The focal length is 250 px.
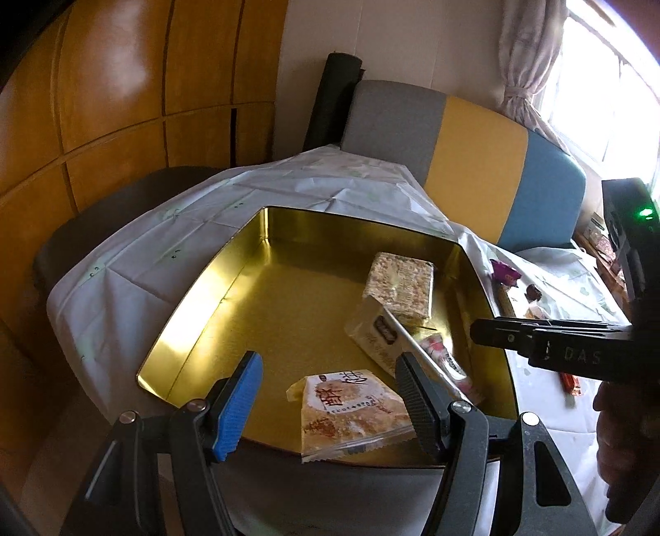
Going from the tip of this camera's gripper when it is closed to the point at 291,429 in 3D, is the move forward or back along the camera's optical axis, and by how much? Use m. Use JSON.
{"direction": "forward", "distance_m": 0.039}

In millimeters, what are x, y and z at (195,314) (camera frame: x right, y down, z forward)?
(-119, 24, 205)

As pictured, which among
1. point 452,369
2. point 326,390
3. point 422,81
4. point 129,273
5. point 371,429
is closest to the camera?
point 371,429

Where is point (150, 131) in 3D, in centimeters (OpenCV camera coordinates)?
(-57.4, -50.5, 55.1)

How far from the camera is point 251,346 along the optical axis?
0.22m

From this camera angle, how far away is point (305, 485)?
0.448ft

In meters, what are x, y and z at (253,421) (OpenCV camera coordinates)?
(-0.057, 0.102, 0.170)

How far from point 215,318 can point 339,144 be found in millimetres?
1004

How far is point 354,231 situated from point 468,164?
79.2 centimetres

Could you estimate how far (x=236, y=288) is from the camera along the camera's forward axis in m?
0.27

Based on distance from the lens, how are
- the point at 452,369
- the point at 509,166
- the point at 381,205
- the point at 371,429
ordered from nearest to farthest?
1. the point at 371,429
2. the point at 452,369
3. the point at 381,205
4. the point at 509,166

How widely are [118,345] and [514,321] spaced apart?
33.9cm

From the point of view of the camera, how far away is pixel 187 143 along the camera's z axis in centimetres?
73.5

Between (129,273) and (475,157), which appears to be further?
(475,157)

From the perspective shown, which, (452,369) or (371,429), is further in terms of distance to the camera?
(452,369)

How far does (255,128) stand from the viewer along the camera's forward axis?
1069 millimetres

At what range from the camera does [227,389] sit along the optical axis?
0.272 feet

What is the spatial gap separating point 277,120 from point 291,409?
148.5 centimetres

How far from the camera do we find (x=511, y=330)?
12.7 centimetres

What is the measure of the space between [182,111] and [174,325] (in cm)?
89.6

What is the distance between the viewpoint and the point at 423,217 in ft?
1.54

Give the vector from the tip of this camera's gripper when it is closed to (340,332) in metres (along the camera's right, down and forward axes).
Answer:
(0.013, 0.008, 0.114)

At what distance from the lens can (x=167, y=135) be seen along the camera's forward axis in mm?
625

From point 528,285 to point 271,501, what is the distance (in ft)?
1.51

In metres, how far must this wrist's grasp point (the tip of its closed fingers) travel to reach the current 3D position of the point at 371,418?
0.04

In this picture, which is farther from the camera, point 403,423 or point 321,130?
point 321,130

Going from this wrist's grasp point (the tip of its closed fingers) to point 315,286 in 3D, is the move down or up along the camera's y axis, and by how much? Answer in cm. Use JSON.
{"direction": "up", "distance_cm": 3.7}
